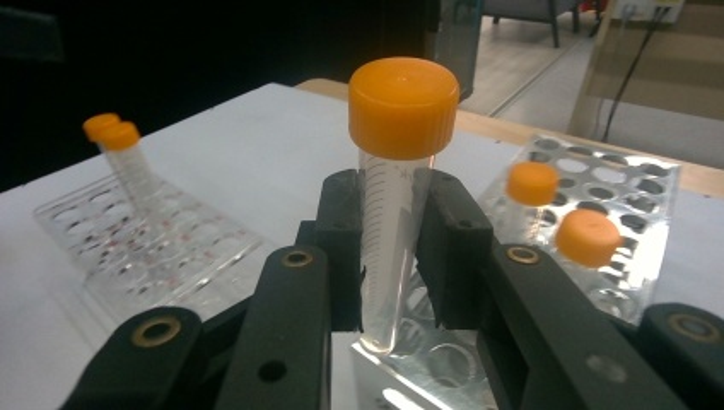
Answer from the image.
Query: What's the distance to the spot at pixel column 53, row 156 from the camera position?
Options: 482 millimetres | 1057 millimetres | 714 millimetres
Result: 714 millimetres
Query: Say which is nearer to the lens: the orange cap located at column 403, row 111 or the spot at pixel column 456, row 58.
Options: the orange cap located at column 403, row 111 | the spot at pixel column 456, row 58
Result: the orange cap located at column 403, row 111
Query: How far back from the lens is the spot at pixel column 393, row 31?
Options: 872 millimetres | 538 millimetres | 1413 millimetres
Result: 1413 millimetres
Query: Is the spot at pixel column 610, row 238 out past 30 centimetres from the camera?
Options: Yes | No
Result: No
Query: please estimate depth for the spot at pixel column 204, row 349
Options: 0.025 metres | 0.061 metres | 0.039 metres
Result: 0.061 metres
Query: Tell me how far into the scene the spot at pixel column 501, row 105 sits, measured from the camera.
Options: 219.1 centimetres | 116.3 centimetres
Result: 219.1 centimetres
